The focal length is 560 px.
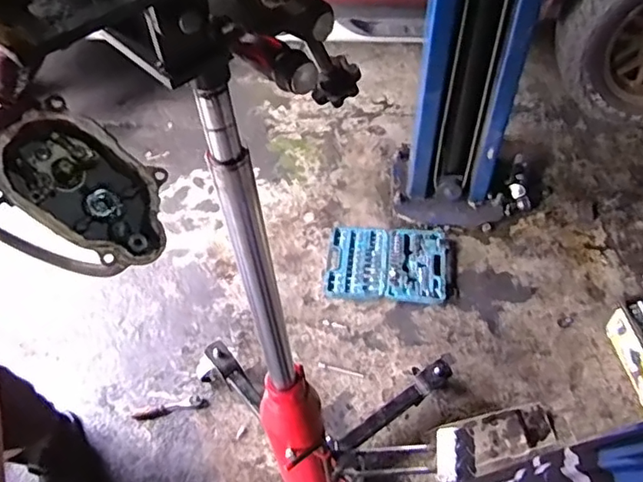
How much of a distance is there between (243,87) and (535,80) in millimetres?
1267

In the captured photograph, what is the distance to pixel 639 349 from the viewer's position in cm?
146.8

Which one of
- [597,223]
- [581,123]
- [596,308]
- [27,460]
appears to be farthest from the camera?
[581,123]

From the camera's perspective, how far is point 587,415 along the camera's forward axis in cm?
148.7

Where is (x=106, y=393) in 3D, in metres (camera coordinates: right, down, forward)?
(-0.609, 0.434, 1.635)

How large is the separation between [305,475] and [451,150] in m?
1.101

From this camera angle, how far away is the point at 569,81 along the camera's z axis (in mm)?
2040

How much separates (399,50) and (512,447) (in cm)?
178.1

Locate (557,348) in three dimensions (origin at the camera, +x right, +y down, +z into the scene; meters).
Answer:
(0.690, 0.316, 1.598)

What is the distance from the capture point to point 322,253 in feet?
6.165

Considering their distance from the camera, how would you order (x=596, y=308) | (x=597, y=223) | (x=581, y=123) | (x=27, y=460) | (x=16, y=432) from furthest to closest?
(x=581, y=123)
(x=597, y=223)
(x=596, y=308)
(x=27, y=460)
(x=16, y=432)

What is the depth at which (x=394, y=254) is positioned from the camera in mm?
1825

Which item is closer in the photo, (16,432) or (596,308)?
(16,432)

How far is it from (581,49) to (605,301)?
0.901m

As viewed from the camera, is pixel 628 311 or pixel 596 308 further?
pixel 596 308

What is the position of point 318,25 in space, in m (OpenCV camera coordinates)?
(-0.002, -0.186, 0.484)

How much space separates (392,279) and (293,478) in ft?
2.296

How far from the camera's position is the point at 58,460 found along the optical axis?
1.368 meters

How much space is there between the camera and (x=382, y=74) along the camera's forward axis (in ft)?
8.117

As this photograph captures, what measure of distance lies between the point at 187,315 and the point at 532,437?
1067 mm

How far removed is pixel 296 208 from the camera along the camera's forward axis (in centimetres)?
202.1

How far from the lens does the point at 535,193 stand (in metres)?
2.011
